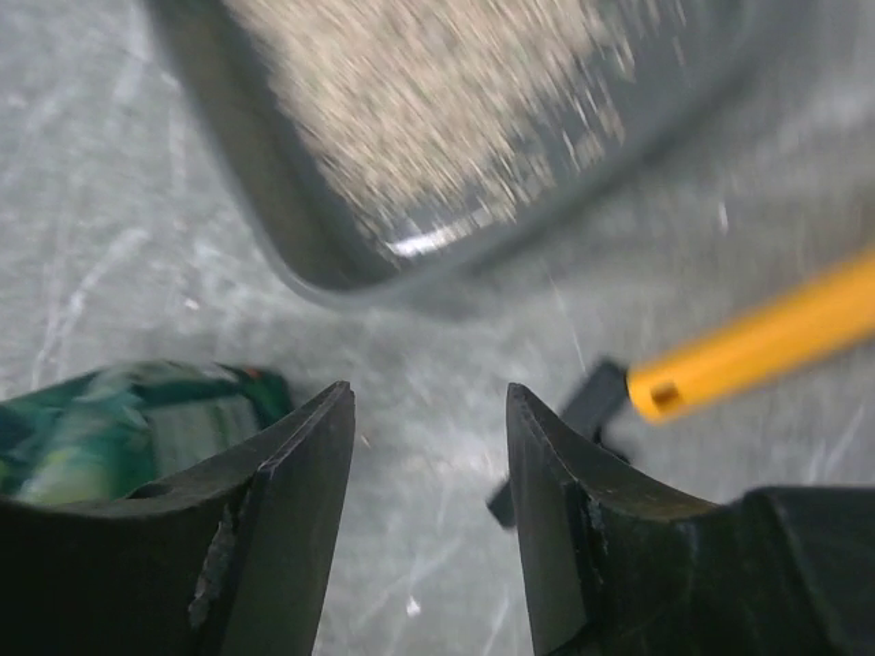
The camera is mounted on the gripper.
Compared with the fingertips, the green litter bag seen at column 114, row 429 sits off to the side by 5.7 in to the left.
Measured along the approach axis, the fingertips are short of the green litter bag by 1.4 in.
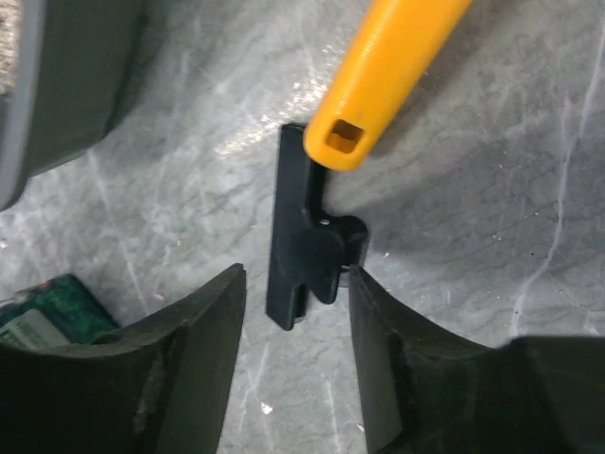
Compared with the fingertips, the orange-yellow scoop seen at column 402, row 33 sits off to the side by 1.2 in to the right.
Measured along the approach axis, the fingertips are short of the orange-yellow scoop by 0.9 in.
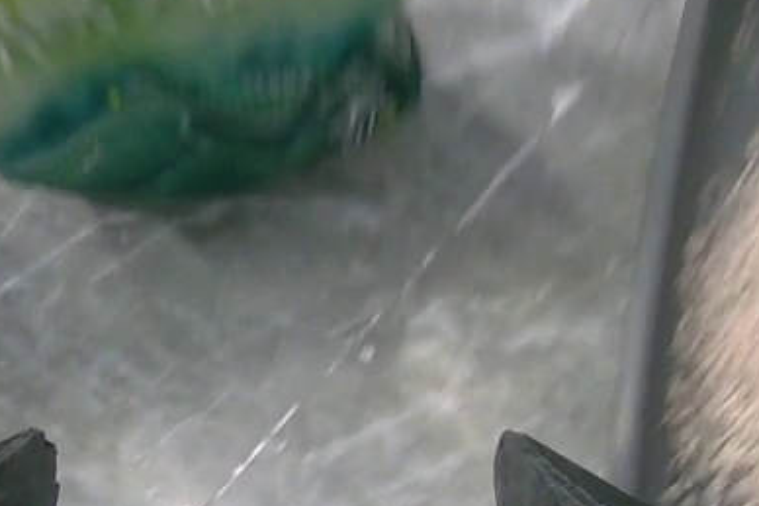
Compared with the fingertips, the green bag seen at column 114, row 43 sits off to the side by 2.1 in to the left.
Measured along the approach axis, the fingertips are short of the green bag by 5.6 in.
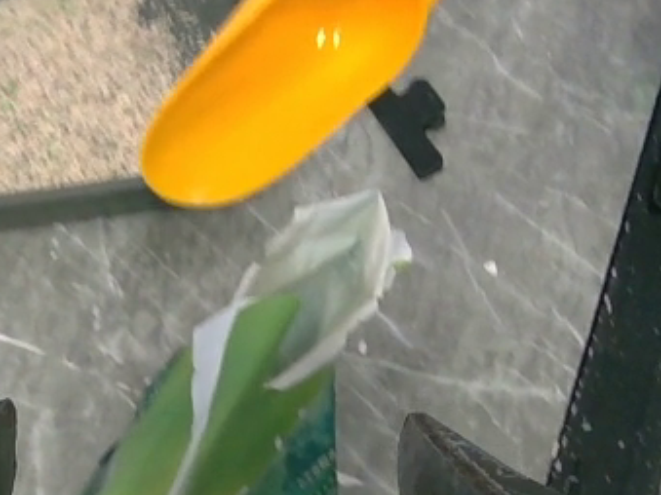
Compared with the fingertips, the orange-yellow scoop sits off to the side by 1.5 in to the right.
Measured along the approach axis, the fingertips are short of the orange-yellow scoop by 7.3 in.
